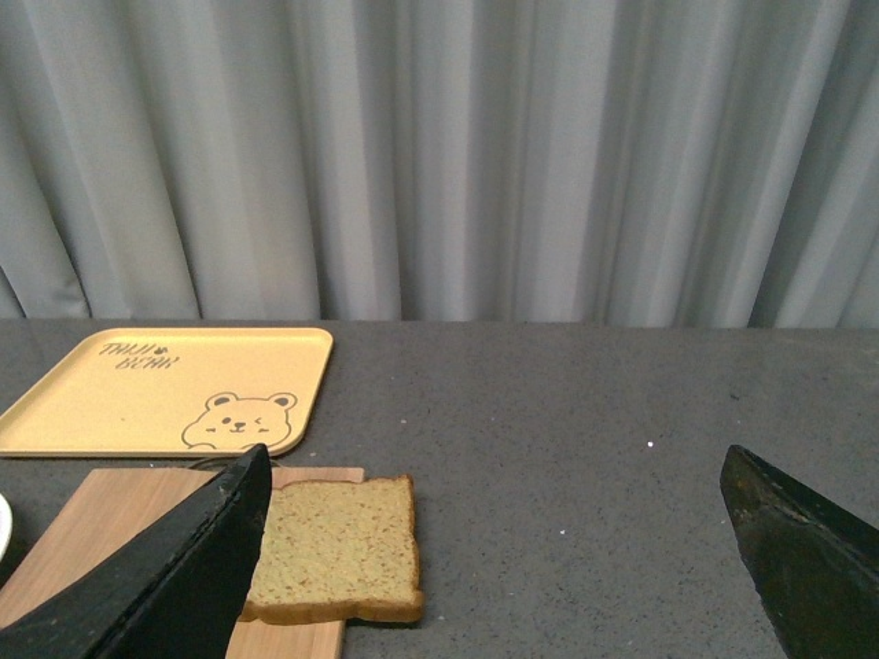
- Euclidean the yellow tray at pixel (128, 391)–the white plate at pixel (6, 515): 0.206 metres
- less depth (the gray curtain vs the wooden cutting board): The wooden cutting board
